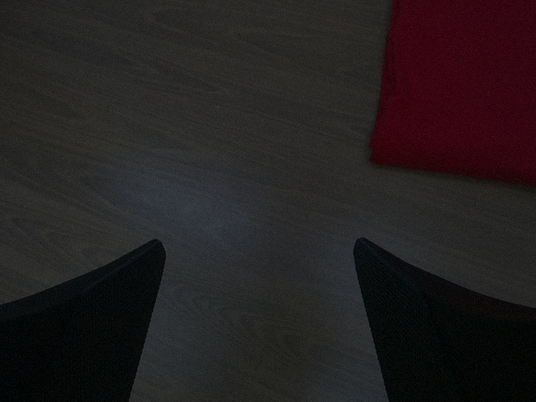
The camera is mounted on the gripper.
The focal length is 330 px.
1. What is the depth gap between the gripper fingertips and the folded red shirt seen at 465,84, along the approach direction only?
Looking down the gripper's axis, the fingertips are behind the folded red shirt seen at 465,84 by 19.2 centimeters.
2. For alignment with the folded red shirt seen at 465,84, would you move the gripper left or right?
The folded red shirt seen at 465,84 lies to the gripper's right.
